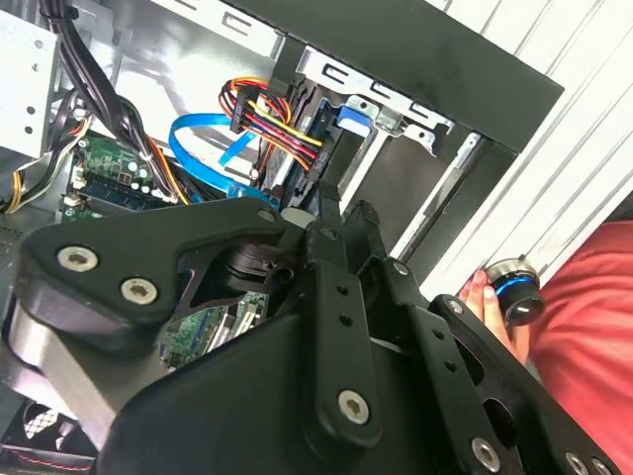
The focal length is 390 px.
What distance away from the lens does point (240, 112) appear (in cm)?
20.2

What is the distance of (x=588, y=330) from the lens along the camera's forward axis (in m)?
0.615

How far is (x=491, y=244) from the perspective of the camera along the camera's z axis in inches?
17.82

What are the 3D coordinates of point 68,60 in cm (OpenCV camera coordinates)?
(-13.0, -9.2, 20.4)

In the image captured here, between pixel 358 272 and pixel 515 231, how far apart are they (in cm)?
37.8

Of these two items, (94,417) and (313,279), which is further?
(313,279)

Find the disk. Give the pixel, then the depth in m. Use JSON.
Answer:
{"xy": [350, 117], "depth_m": 0.197}

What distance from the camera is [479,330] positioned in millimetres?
109

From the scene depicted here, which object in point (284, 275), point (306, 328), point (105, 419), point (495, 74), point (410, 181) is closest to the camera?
point (105, 419)

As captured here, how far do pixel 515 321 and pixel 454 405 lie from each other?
43.2 centimetres

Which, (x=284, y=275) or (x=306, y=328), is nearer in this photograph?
(x=306, y=328)

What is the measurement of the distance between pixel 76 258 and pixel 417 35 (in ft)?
0.527

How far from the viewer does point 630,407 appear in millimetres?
552

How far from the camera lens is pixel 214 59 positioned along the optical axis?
0.323 m

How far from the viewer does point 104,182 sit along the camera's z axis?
0.347 m

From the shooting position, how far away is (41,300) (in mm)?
63

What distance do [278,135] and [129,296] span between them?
153 mm

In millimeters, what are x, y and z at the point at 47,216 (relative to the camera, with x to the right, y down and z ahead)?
(-253, -18, 368)
